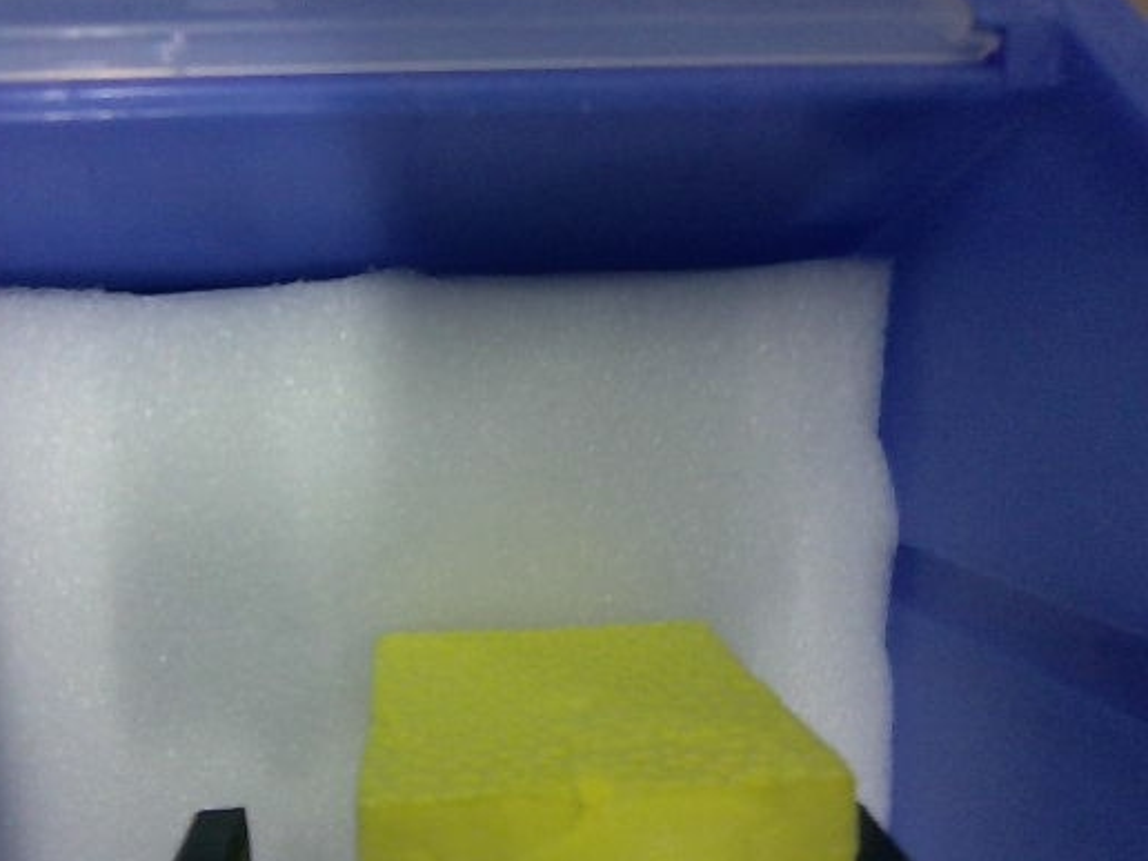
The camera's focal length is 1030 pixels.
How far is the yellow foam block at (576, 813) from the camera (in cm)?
12.6
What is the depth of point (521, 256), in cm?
17.2
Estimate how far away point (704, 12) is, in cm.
14.0
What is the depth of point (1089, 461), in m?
0.140
